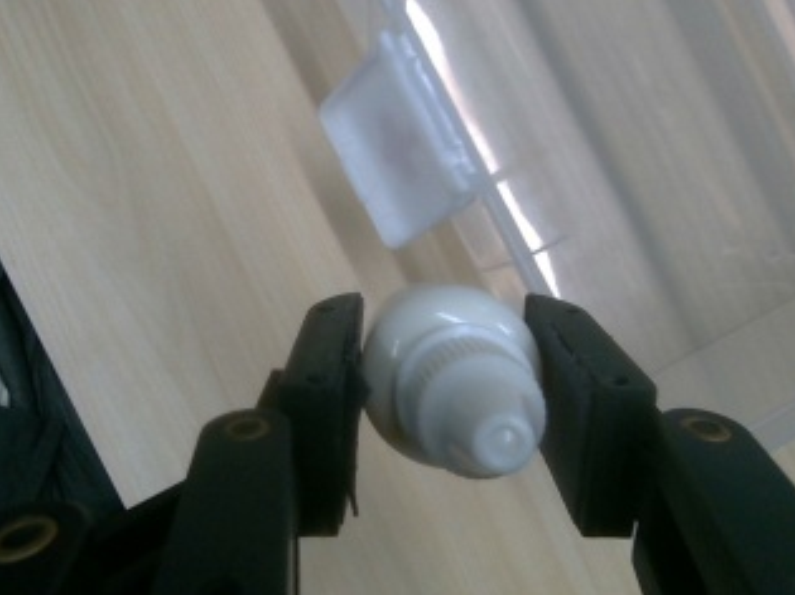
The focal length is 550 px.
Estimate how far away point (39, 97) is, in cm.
27.8
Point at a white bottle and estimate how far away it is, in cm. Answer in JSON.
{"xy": [455, 409], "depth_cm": 7.4}
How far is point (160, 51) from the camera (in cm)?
28.1
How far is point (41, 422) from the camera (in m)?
0.357
